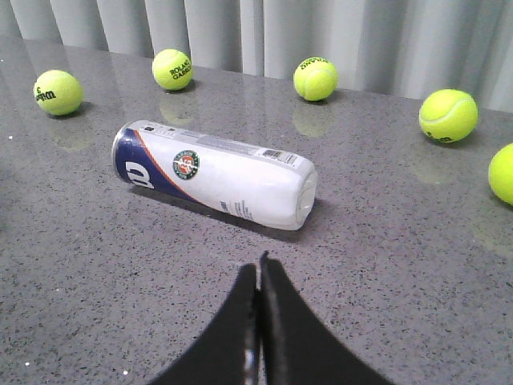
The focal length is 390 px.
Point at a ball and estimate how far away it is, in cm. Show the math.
Pixel: (316, 76)
Opposite edges: (293, 79), (337, 79)
Size in pixels = 337 - 293 = 44 px
Real size ≈ 6.8 cm
Distance = focal length * real size / size in pixels = 390 * 6.8 / 44 = 60.3 cm
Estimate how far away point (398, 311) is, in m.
0.309
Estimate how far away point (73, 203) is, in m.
0.437
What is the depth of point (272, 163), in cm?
35.2
